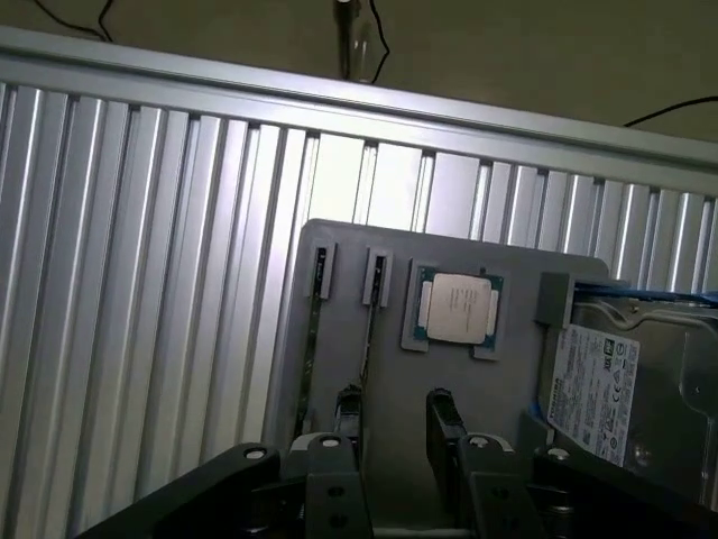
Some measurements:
the spot at pixel (653, 437)–the ram at (367, 338) distance ... 15.4 centimetres.
distance from camera to the hard drive at (628, 387) ... 19.8 centimetres.
range to the ram at (367, 338) ... 27.8 centimetres.
the spot at pixel (659, 52) / the hard drive at (628, 387) distance ... 134.6 centimetres.
the processor chip at (459, 307) camera distance ... 27.6 centimetres.
